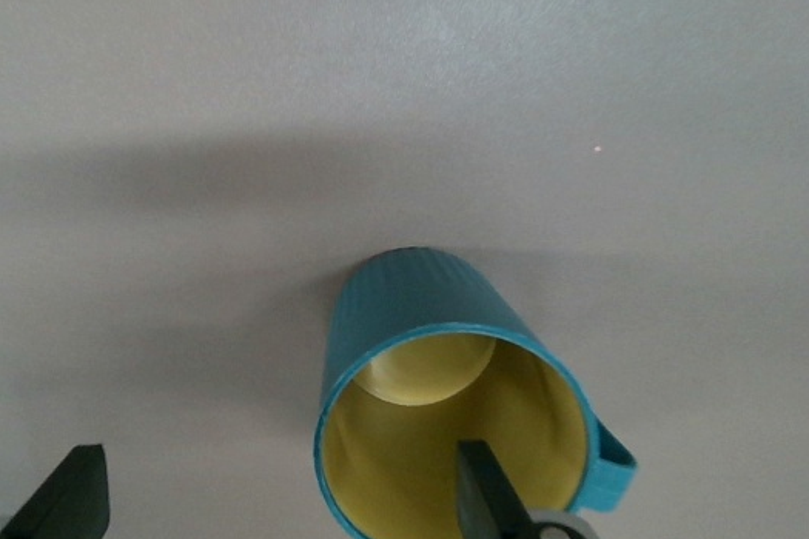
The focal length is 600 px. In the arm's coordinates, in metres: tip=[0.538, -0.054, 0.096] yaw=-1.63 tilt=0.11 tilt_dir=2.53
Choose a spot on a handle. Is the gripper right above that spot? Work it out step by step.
Handle: at (615, 467)
Where the gripper would land: (307, 323)
Error right in the image ≈ 0.101 m
Error up in the image ≈ -0.018 m
Image right, in the arm's axes = (cos(yaw), sin(yaw)) = (cos(-1.63), sin(-1.63)) = (-0.059, -0.998)
Image up, in the arm's axes = (-sin(yaw), cos(yaw)) = (0.998, -0.059)
Move = error right × image right + error up × image up = 0.101 × (-0.059, -0.998) + (-0.018) × (0.998, -0.059) = (-0.024, -0.100) m
Target = tip + move = (0.538, -0.054) + (-0.024, -0.100) = (0.514, -0.154) m
Distance to move = √((-0.024)² + (-0.100)²) = 0.103 m
Lined up (within 0.02 m)? 0.103 ≥ 0.02, so no
